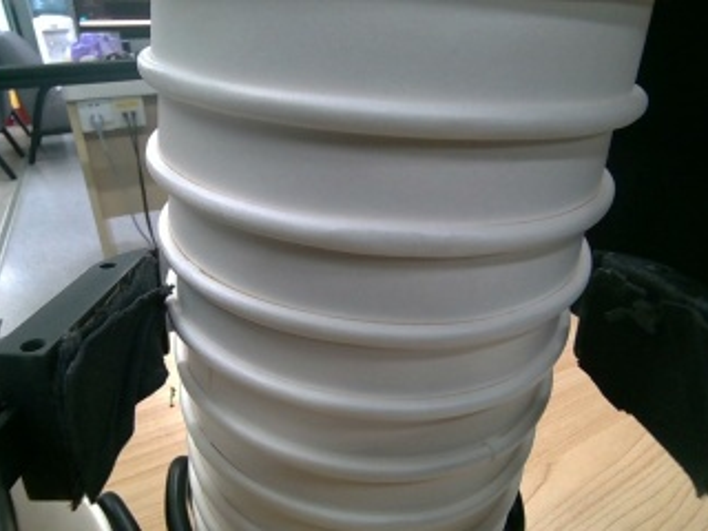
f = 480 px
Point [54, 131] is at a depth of two hundred ninety-nine centimetres.
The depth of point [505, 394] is seven centimetres.
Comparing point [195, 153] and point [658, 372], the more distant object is point [658, 372].
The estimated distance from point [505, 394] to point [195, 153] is five centimetres.
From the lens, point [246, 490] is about eight centimetres away.
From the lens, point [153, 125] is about one hundred thirty-four centimetres away.
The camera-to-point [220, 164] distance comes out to six centimetres.
